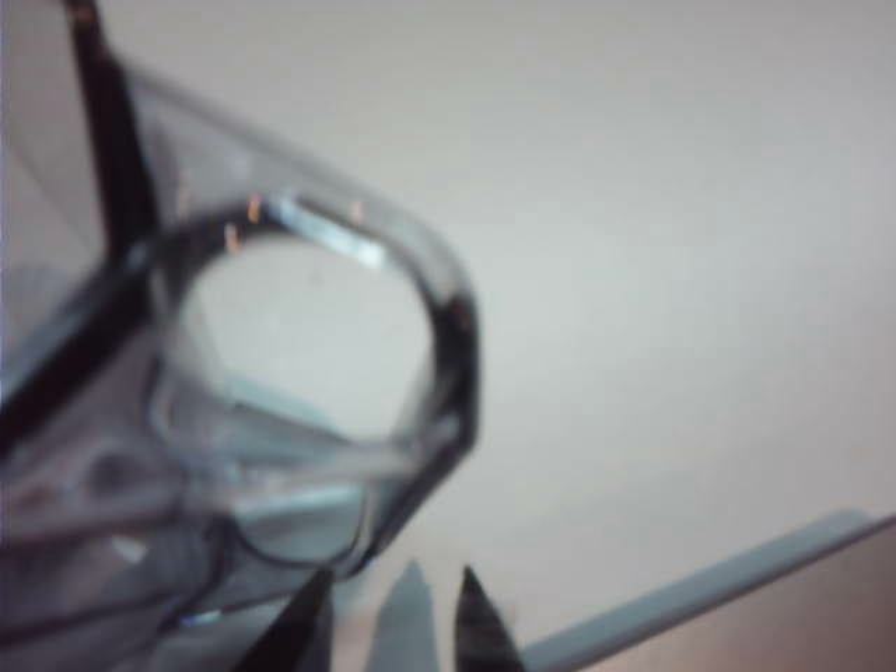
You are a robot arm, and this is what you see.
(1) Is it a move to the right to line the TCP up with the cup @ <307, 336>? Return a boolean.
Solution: False
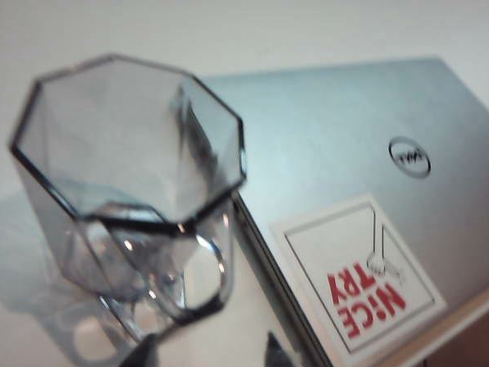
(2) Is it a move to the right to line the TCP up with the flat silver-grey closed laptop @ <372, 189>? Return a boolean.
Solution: True
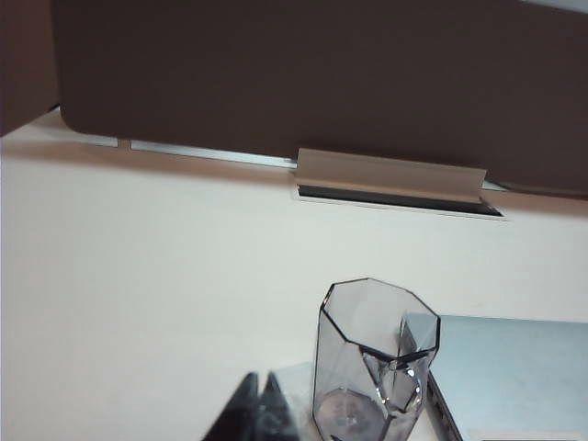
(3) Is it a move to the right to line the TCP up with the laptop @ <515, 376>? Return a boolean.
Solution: True
